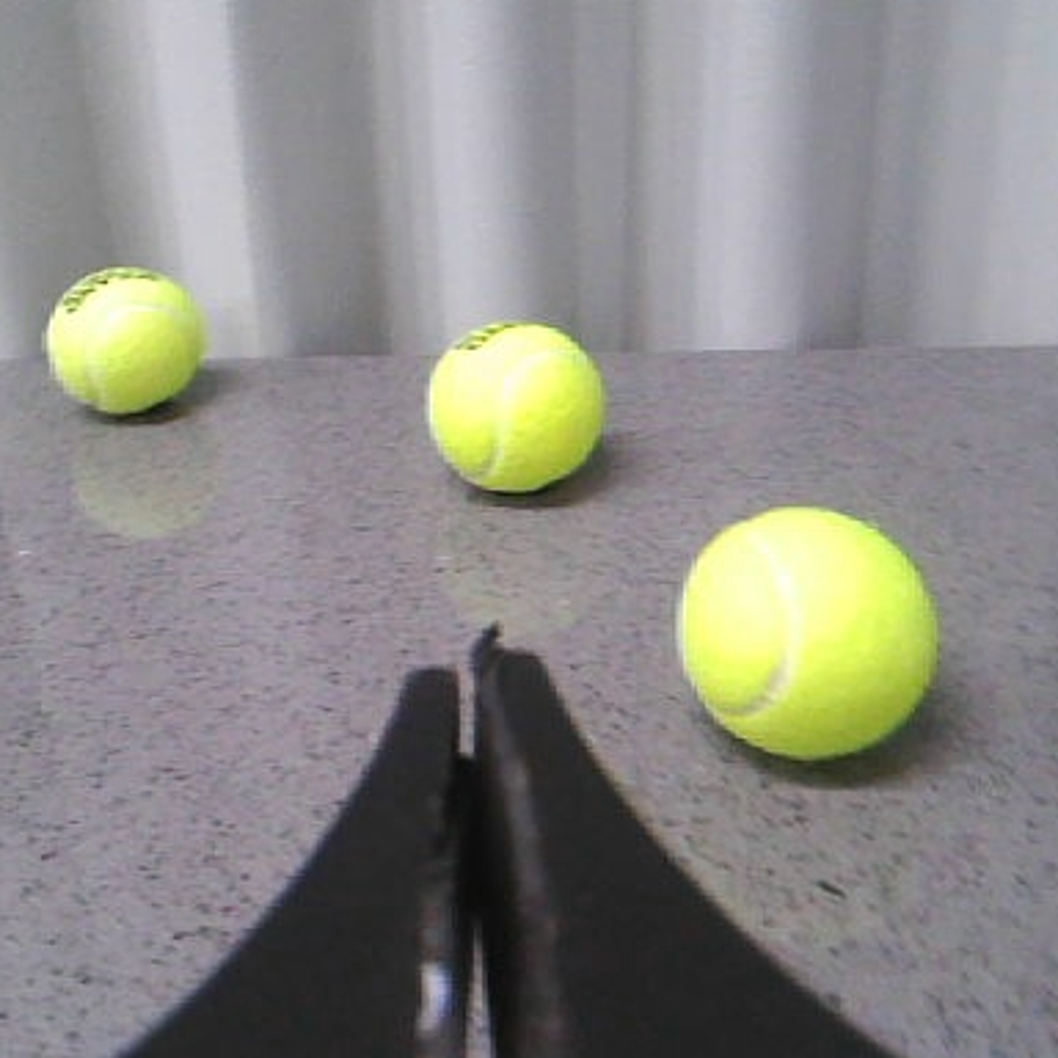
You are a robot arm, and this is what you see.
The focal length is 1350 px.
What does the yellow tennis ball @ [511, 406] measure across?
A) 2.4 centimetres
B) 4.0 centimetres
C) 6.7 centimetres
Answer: C
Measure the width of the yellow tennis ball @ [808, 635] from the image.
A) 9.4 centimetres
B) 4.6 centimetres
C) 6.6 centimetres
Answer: C
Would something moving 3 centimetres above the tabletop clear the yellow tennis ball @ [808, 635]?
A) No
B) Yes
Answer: A
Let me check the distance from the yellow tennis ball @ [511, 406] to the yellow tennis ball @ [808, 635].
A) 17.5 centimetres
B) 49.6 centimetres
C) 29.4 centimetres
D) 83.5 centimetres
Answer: A
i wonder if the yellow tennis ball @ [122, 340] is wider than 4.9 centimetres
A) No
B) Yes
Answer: B
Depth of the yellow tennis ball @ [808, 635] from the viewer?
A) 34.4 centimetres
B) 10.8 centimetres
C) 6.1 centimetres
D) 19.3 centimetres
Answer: A
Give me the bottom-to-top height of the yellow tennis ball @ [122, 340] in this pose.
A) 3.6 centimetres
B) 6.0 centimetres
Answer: B
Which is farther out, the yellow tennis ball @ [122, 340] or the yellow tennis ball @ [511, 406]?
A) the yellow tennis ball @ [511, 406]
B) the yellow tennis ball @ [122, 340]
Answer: B
